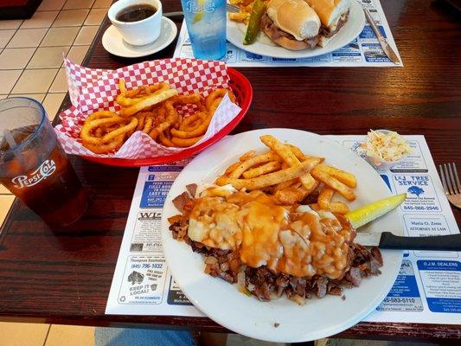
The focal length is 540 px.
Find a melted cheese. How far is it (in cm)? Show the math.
Location: (272, 233)
Edge pixels: (191, 212), (347, 253)
Apparent span = sqrt((347 - 191)^2 + (253 - 212)^2) = 161 px
Physical span: about 15.5 cm
Distance = focal length * physical span / apparent span = 540 * 15.5 / 161 = 52.0 cm
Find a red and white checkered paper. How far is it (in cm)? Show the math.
Location: (136, 76)
Edge pixels: (60, 114), (226, 85)
Apparent span = sqrt((226 - 60)^2 + (114 - 85)^2) = 169 px
Physical span: about 22.6 cm
Distance = focal length * physical span / apparent span = 540 * 22.6 / 169 = 72.2 cm
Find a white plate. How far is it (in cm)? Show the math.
Location: (279, 309)
Edge pixels: (167, 198), (381, 298)
Apparent span = sqrt((381 - 167)^2 + (298 - 198)^2) = 236 px
Physical span: about 22.9 cm
Distance = focal length * physical span / apparent span = 540 * 22.9 / 236 = 52.4 cm
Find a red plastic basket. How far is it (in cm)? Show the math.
Location: (241, 100)
Edge pixels: (98, 163), (252, 93)
Apparent span = sqrt((252 - 98)^2 + (163 - 93)^2) = 169 px
Physical span: about 22.7 cm
Distance = focal length * physical span / apparent span = 540 * 22.7 / 169 = 72.5 cm
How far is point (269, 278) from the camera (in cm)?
52.6
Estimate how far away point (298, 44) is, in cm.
80.0
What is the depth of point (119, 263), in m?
0.58
